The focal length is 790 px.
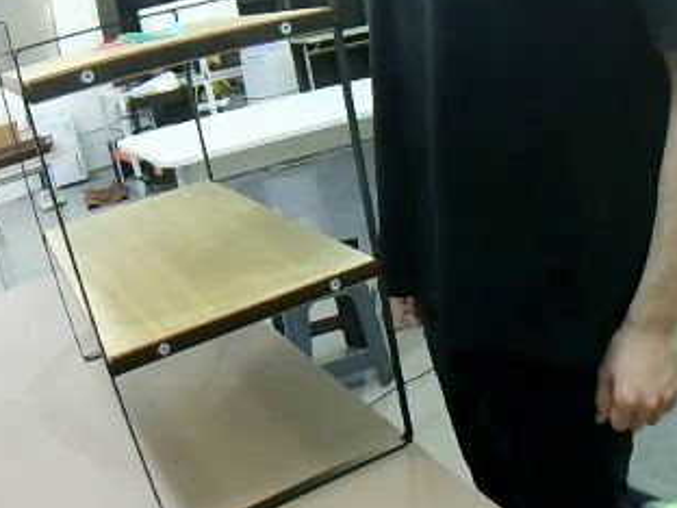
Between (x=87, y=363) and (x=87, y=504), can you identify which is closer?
(x=87, y=504)

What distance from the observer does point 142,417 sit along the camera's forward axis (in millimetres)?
738

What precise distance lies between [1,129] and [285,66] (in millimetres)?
3475

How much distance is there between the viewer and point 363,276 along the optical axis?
558mm

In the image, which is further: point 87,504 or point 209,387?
point 209,387

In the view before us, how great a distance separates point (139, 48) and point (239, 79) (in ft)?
18.739

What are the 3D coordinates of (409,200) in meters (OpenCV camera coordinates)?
(0.073, -0.056, 0.816)

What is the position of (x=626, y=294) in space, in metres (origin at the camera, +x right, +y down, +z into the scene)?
(0.259, 0.035, 0.672)

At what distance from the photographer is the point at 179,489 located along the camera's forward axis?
2.014 feet

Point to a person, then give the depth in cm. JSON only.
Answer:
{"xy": [545, 92], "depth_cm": 62.3}

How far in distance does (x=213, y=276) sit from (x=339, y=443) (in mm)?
176

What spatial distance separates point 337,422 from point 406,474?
0.350ft

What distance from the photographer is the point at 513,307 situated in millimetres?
716

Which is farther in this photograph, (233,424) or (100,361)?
(100,361)

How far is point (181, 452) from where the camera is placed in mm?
666

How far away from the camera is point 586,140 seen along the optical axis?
2.046 feet

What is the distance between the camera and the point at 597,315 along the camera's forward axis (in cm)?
68.4

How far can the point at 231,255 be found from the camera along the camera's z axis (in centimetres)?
63.8
